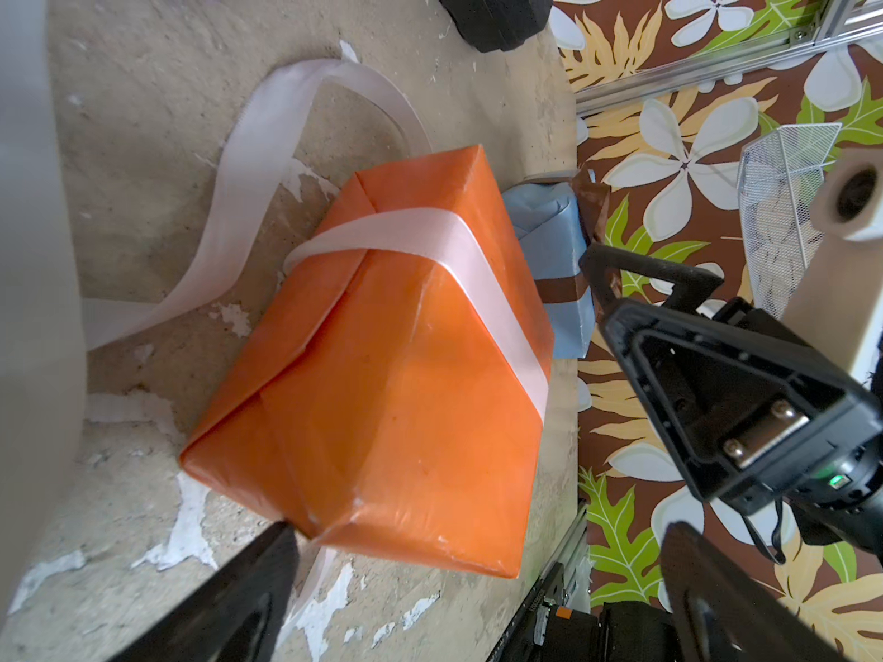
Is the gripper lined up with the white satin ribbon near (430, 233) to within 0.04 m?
No.
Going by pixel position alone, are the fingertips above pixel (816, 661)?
Yes.
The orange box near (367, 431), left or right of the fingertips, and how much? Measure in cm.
Left by 3.0 cm.
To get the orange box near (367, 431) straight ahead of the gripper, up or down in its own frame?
Up.
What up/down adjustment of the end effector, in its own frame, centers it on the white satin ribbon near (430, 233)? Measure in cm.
Up by 5.9 cm.
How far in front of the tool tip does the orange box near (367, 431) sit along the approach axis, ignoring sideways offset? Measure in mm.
12 mm.
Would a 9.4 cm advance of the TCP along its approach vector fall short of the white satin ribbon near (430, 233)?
No.
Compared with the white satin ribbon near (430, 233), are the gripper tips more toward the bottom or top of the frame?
Bottom.
